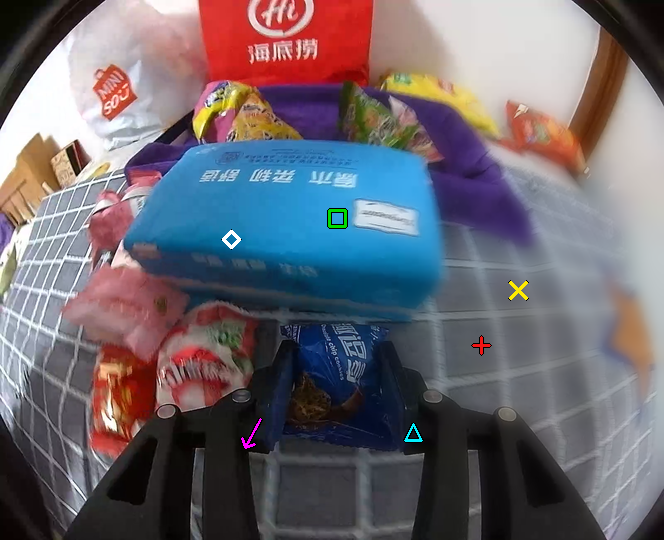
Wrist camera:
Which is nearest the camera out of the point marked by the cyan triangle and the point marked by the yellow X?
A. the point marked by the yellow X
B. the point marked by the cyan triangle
B
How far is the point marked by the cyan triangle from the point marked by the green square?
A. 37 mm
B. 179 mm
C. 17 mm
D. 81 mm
D
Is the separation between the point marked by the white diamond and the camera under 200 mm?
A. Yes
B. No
A
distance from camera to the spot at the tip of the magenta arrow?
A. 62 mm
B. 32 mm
A
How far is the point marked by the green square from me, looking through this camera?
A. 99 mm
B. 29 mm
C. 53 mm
A
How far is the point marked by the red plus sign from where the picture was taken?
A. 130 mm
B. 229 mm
A
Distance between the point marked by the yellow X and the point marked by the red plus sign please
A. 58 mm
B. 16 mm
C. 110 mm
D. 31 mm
A
